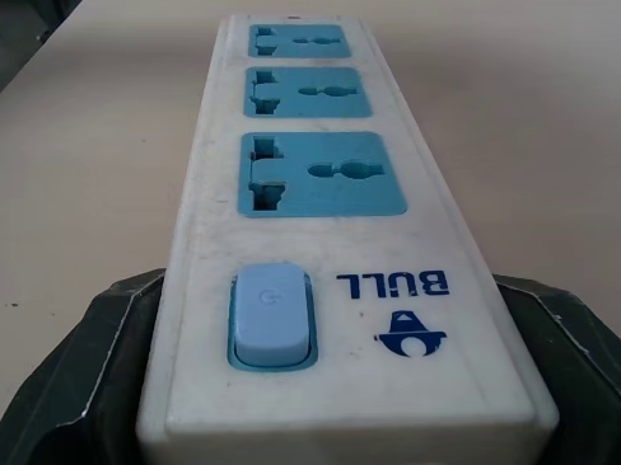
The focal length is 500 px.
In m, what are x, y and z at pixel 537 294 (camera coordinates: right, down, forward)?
(0.035, 0.009, 0.078)

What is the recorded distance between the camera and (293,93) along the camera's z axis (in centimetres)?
13.3

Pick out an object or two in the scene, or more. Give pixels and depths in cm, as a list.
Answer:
- strip [322, 226]: 8.7 cm
- pale blue switch [270, 311]: 6.9 cm

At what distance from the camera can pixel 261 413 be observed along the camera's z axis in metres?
0.06

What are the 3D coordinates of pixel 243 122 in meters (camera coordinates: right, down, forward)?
(-0.016, -0.026, 0.119)

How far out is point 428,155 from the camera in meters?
0.11

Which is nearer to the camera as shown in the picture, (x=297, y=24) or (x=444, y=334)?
(x=444, y=334)

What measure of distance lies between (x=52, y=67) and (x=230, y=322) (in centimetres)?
23.2

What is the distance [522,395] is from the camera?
64 mm

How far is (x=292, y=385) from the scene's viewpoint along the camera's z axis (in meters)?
0.07

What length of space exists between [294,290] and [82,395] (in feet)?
0.10

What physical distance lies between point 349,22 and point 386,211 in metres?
0.12

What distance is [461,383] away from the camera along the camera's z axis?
6.5 cm

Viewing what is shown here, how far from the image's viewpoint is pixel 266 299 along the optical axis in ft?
0.23

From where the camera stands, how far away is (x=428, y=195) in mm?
96

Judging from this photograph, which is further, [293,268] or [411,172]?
[411,172]
